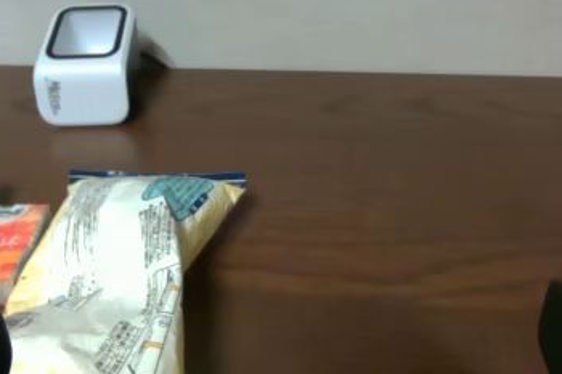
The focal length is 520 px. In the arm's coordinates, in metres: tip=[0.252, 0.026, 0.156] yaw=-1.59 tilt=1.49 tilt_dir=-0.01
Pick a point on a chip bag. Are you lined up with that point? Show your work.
Chip bag: pixel (93, 305)
Spot straight below the gripper: below the image
Error right in the image ≈ -0.088 m
Error up in the image ≈ 0.124 m
Image right, in the arm's axes = (cos(yaw), sin(yaw)) = (cos(-1.59), sin(-1.59)) = (-0.019, -1.000)
Image up, in the arm's axes = (-sin(yaw), cos(yaw)) = (1.000, -0.019)
Move = error right × image right + error up × image up = -0.088 × (-0.019, -1.000) + 0.124 × (1.000, -0.019) = (0.126, 0.086) m
New position = tip + move = (0.252, 0.026) + (0.126, 0.086) = (0.378, 0.112) m
Distance to move = √(0.126² + 0.086²) = 0.153 m
Lined up (within 0.02 m)? 0.153 ≥ 0.02, so no
